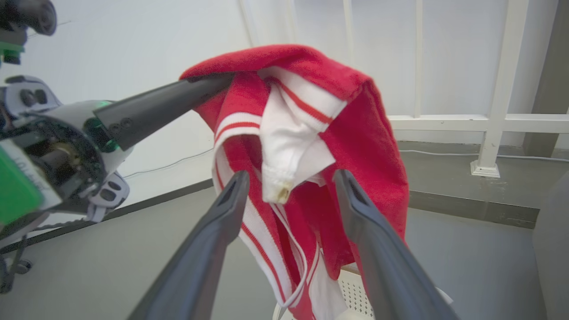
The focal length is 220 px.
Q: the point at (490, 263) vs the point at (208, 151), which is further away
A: the point at (208, 151)
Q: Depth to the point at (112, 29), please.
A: 74.5 centimeters
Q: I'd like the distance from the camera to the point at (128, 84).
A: 83.7 centimeters
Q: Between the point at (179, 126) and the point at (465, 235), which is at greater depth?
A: the point at (179, 126)
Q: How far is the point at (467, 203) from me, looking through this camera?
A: 61.1 centimeters
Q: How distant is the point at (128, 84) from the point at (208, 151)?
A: 42.3 centimeters
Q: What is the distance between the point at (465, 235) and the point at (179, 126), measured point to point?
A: 111.2 centimeters
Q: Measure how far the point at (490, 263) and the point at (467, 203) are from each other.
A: 16.5 centimeters
